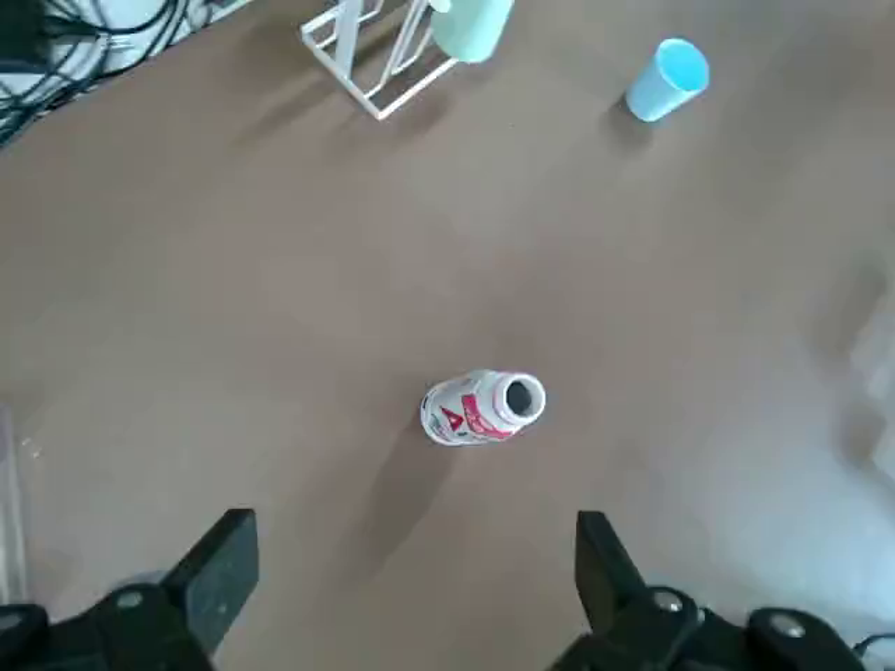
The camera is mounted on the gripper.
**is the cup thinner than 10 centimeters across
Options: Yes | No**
Yes

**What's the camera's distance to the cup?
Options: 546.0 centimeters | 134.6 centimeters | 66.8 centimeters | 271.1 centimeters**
66.8 centimeters

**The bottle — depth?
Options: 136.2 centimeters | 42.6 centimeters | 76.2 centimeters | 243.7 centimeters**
42.6 centimeters

